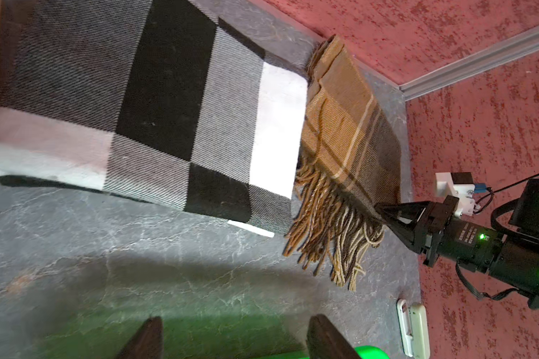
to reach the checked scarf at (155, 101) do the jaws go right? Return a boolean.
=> False
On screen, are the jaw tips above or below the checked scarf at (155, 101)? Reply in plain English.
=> The jaw tips appear below the checked scarf at (155, 101) in the shot.
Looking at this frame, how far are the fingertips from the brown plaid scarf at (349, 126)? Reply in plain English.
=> The brown plaid scarf at (349, 126) lies roughly 40.3 centimetres from the fingertips.
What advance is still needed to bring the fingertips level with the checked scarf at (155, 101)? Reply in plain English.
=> Looking down the gripper's axis, the fingertips are behind the checked scarf at (155, 101) by 19.2 centimetres.
